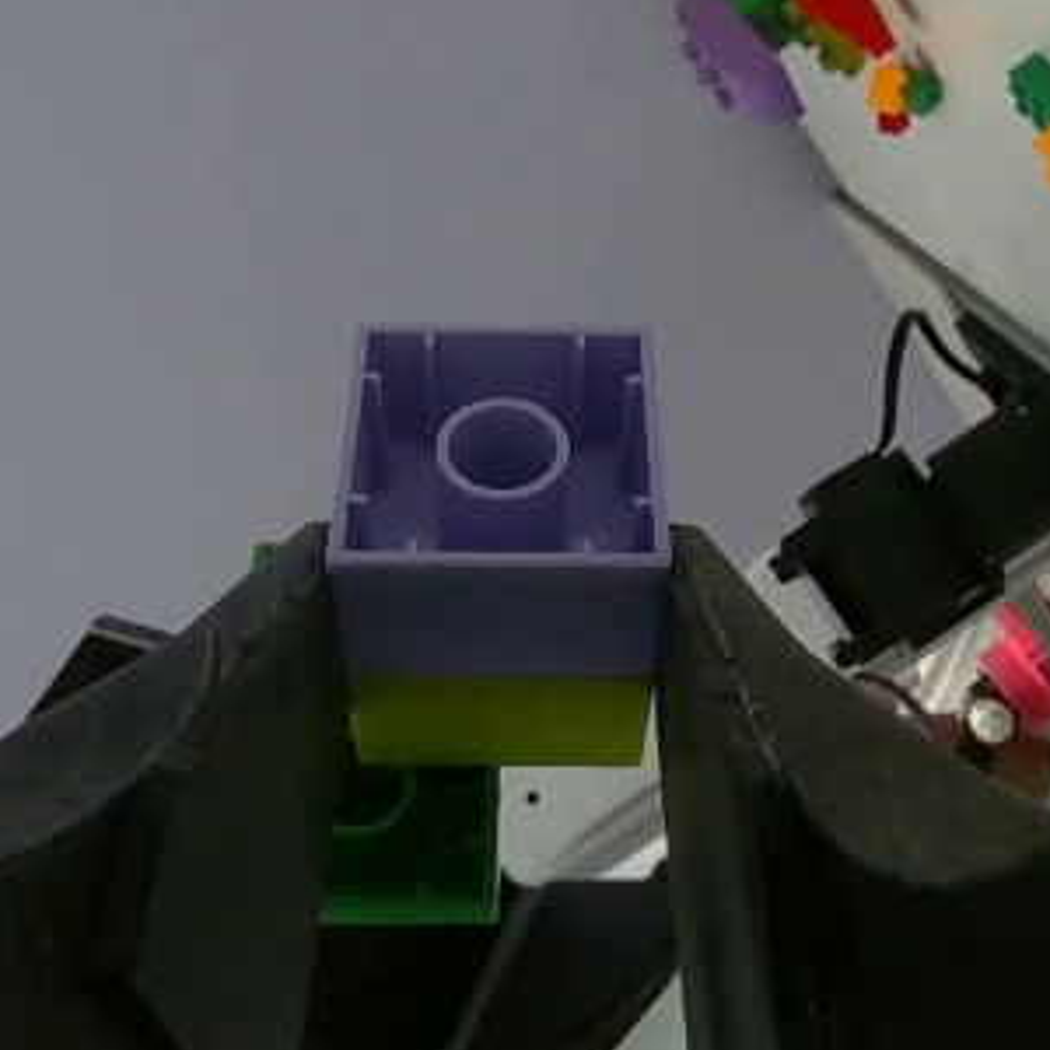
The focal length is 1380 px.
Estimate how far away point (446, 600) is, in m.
0.13
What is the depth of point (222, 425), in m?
0.91
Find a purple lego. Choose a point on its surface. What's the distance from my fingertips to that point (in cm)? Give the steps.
Where the fingertips would meet: at (506, 542), depth ≈ 14.9 cm
Purple lego: at (502, 526), depth ≈ 13.6 cm
Forward = object depth − fingertip depth = 13.6 − 14.9 = -1.3 cm
Right of the fingertips ≈ 0.0 cm
Down from the fingertips ≈ -0.3 cm
Straight-line distance = √(forward² + right² + down²) = √((-1.3)² + 0.0² + (-0.3)²) = 1.3 cm
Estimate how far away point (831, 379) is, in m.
0.96
